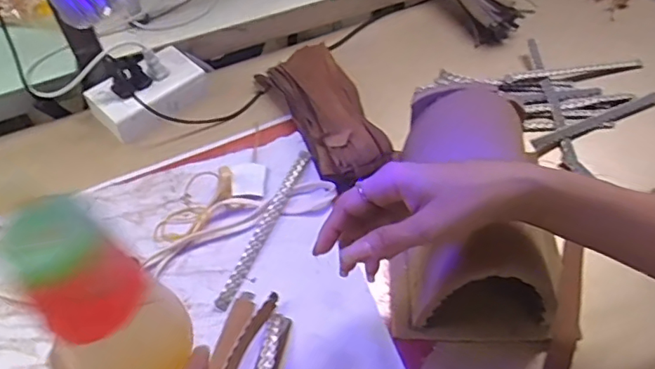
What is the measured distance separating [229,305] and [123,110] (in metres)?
0.25

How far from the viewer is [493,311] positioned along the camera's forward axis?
0.46m

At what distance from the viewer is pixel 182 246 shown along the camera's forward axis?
52.3 centimetres

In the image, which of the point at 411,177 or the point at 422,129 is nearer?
the point at 411,177

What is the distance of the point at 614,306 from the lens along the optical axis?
46.4cm

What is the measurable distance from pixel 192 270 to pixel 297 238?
105 millimetres

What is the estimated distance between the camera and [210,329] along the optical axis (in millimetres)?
478

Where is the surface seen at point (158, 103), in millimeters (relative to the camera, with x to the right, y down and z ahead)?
(-196, -94, 618)

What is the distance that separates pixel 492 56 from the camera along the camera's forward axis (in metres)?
0.69

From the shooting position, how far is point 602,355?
461 mm

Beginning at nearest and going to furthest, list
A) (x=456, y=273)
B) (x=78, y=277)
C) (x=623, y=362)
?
(x=78, y=277), (x=456, y=273), (x=623, y=362)

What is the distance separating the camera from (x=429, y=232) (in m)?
0.35

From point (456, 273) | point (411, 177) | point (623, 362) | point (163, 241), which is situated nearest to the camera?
point (411, 177)

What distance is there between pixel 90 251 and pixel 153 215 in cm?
30.8

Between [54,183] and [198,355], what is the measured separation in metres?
0.36

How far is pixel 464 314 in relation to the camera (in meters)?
0.47

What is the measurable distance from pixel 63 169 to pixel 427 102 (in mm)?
401

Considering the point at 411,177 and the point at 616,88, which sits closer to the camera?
the point at 411,177

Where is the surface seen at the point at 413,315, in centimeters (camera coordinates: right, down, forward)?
(7.6, 11.5, 47.5)

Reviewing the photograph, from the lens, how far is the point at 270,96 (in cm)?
65.1

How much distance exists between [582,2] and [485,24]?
18.0 centimetres

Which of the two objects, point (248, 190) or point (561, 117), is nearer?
point (248, 190)

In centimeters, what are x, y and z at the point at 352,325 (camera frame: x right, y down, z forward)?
(2.2, 12.5, 48.0)
